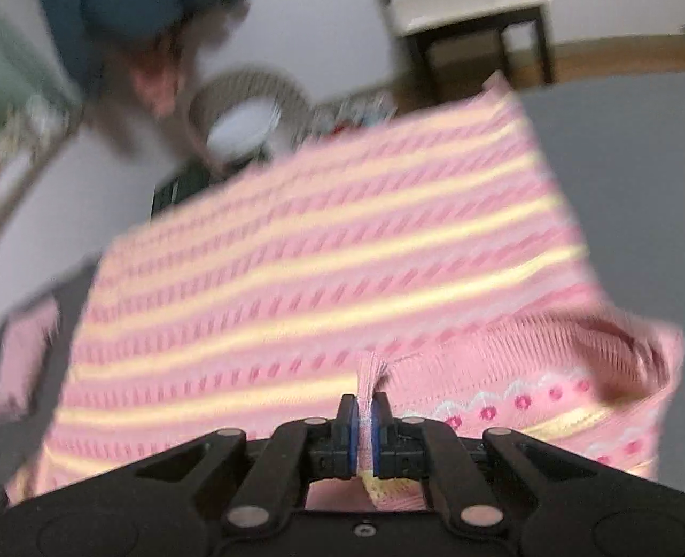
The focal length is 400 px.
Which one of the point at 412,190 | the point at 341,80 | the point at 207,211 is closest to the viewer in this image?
the point at 412,190

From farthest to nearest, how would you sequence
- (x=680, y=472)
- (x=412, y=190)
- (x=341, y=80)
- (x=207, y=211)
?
1. (x=341, y=80)
2. (x=207, y=211)
3. (x=412, y=190)
4. (x=680, y=472)

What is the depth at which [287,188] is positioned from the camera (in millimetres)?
374

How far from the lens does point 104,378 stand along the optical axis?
32.5 cm

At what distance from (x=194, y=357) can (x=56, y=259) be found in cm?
88.8

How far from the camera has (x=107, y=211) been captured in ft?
3.658

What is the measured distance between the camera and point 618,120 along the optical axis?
280 mm

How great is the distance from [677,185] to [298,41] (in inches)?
54.53

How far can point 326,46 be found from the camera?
128.9cm

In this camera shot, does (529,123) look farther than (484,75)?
No

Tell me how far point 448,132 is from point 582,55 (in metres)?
1.476

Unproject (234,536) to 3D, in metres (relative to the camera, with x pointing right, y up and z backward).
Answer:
(-0.017, -0.039, -0.050)

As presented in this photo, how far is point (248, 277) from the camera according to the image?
1.044 ft

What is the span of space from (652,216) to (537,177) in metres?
0.092

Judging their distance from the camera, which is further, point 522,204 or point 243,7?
point 243,7

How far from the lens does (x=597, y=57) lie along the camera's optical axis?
118.0 centimetres

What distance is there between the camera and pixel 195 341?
0.301 metres

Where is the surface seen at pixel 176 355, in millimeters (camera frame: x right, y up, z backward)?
(-136, -61, -300)

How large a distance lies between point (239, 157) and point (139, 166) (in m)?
0.478

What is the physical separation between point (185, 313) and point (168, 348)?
0.034m

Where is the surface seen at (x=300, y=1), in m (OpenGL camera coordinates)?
(-0.163, 0.979, -1.150)

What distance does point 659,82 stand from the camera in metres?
0.293
